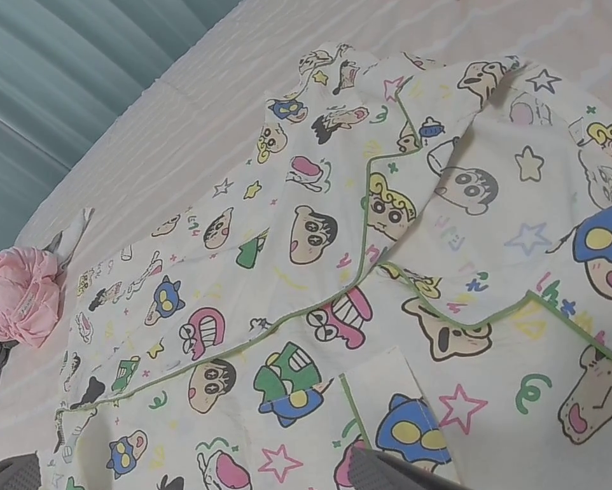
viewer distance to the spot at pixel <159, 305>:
12.0 in
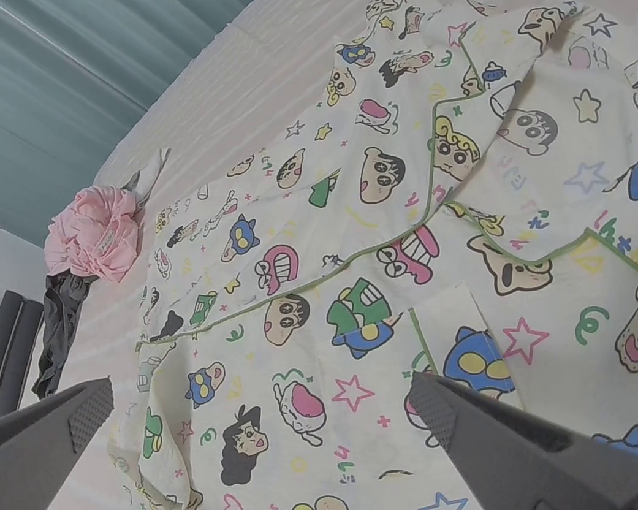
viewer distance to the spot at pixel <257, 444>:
8.8 in
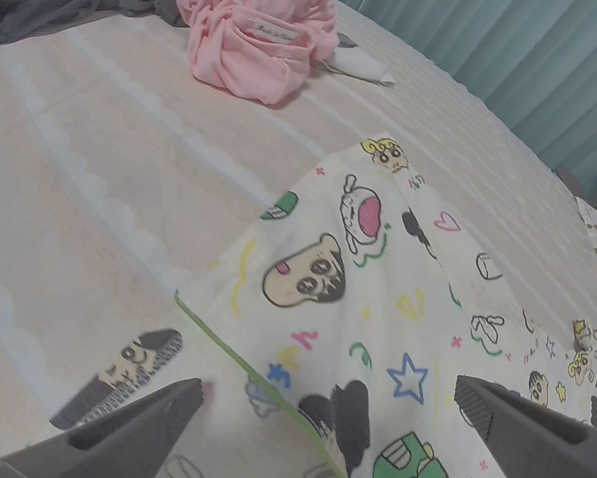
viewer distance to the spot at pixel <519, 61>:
31.8 in
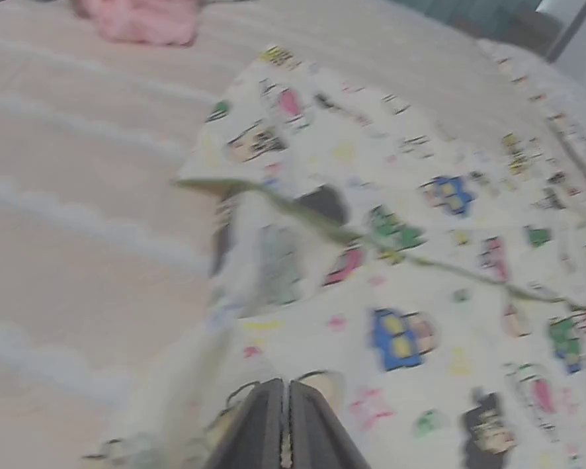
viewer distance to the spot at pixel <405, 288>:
8.7 in
